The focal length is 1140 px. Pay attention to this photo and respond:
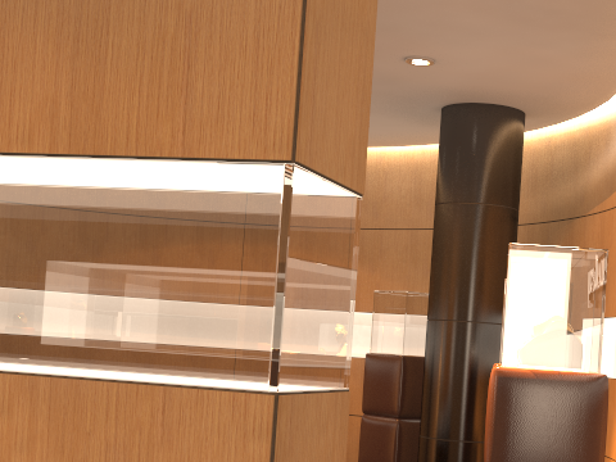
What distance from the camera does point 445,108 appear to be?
26.9 feet

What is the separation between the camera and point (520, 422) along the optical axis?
4419 millimetres

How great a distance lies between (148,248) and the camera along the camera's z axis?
210cm

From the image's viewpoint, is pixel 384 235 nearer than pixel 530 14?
No

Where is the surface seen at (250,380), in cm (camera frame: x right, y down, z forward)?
(-10, 26, 200)

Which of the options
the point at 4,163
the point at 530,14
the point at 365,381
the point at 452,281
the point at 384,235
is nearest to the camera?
the point at 4,163

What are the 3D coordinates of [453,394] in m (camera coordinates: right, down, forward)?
(1.01, 1.14, 7.83)

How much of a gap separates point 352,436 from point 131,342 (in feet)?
26.7

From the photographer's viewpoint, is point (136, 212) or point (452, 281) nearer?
point (136, 212)

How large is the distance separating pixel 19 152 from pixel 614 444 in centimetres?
558

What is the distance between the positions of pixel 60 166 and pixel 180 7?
36cm

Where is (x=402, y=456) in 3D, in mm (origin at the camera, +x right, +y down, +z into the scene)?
(719, 1733, 8651)

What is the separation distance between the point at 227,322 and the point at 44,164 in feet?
1.54

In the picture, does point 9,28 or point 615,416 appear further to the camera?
point 615,416

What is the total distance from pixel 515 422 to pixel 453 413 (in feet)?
11.3

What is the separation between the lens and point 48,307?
2.15 meters

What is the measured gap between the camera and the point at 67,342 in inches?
83.9

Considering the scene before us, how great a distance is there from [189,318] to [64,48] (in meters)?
0.56

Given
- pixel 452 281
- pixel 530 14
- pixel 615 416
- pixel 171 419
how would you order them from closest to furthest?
1. pixel 171 419
2. pixel 530 14
3. pixel 615 416
4. pixel 452 281

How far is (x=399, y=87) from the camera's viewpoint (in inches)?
307

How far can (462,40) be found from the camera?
649 cm

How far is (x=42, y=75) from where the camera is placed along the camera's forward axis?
2.20 m

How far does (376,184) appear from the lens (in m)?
10.2
